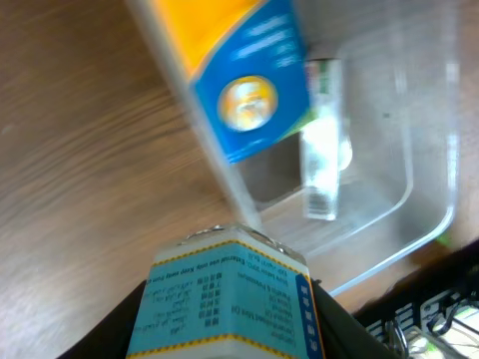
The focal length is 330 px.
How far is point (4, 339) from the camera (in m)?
0.278
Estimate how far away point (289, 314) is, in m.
0.071
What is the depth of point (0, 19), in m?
0.185
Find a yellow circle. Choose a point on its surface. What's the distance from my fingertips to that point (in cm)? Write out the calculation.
Where the fingertips would meet: pixel (227, 294), depth ≈ 9.5 cm
Yellow circle: pixel (247, 101), depth ≈ 15.8 cm
Ahead = object depth − fingertip depth = 15.8 − 9.5 = 6.3 cm
Right of the fingertips ≈ 0.9 cm
Down from the fingertips ≈ -7.2 cm
Total distance = √(ahead² + right² + down²) = √(6.3² + 0.9² + (-7.2)²) = 9.6 cm
